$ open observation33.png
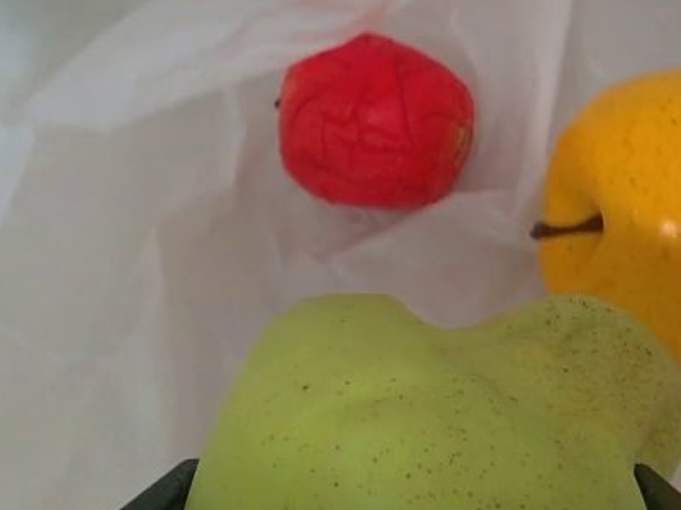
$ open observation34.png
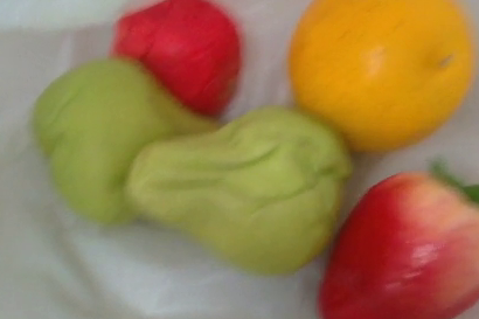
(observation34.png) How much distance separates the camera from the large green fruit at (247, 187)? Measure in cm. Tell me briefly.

That's 16.7cm.

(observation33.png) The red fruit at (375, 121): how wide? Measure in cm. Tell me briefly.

Around 6.3cm across.

